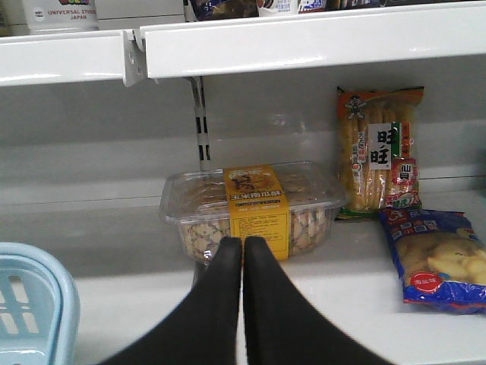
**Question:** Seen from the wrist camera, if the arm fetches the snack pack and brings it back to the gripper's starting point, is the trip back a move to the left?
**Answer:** yes

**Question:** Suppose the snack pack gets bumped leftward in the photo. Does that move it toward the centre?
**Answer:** yes

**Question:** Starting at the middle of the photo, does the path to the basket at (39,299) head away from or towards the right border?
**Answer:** away from

